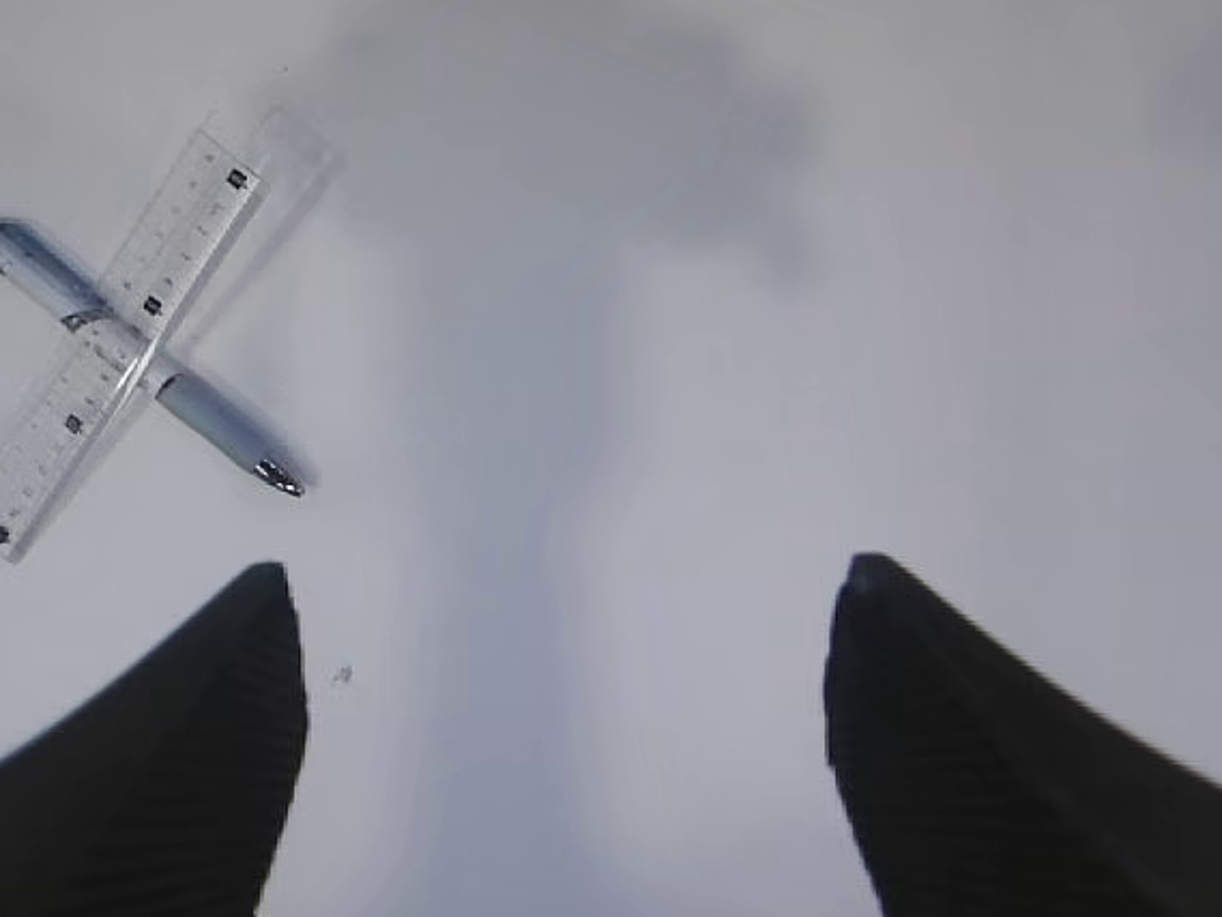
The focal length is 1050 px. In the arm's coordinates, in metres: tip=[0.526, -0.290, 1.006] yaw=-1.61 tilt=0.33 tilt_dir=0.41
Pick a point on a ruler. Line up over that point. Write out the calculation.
Ruler: at (207, 198)
Where the gripper would land: (641, 362)
Error right in the image ~ -0.133 m
Error up in the image ~ 0.050 m
Image right, in the arm's axes = (cos(yaw), sin(yaw)) = (cos(-1.61), sin(-1.61)) = (-0.039, -0.999)
Image up, in the arm's axes = (-sin(yaw), cos(yaw)) = (0.999, -0.039)
Move = error right * image right + error up * image up = -0.133 * (-0.039, -0.999) + 0.050 * (0.999, -0.039) = (0.055, 0.131) m
Target = tip + move = (0.526, -0.290) + (0.055, 0.131) = (0.581, -0.159) m
Length of the move = sqrt(0.055**2 + 0.131**2) = 0.142 m
Lined up already (within 0.02 m)? 0.142 >= 0.02, so no
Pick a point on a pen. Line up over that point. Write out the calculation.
Pen: at (11, 245)
Where the gripper would land: (641, 362)
Error right in the image ~ -0.206 m
Error up in the image ~ 0.035 m
Image right, in the arm's axes = (cos(yaw), sin(yaw)) = (cos(-1.61), sin(-1.61)) = (-0.039, -0.999)
Image up, in the arm's axes = (-sin(yaw), cos(yaw)) = (0.999, -0.039)
Move = error right * image right + error up * image up = -0.206 * (-0.039, -0.999) + 0.035 * (0.999, -0.039) = (0.043, 0.204) m
Target = tip + move = (0.526, -0.290) + (0.043, 0.204) = (0.569, -0.086) m
Length of the move = sqrt(0.043**2 + 0.204**2) = 0.208 m
Lined up already (within 0.02 m)? 0.208 >= 0.02, so no
